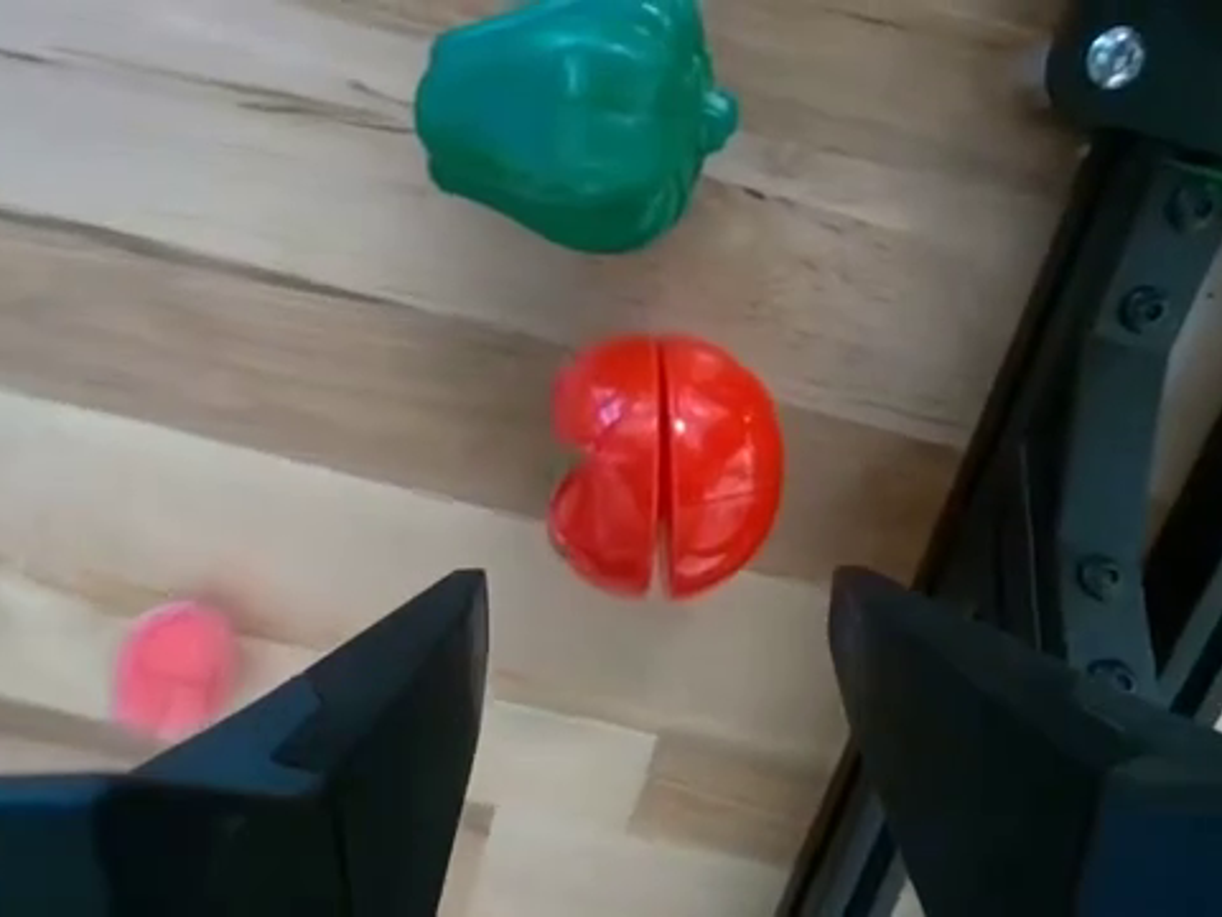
Operator: Would a ruler show the red tomato at 663,408 as wider than 5 centimetres? Yes or no?
Robot: no
Operator: Depth reading at the red tomato at 663,408?
Robot: It's roughly 15.2 centimetres from the lens.
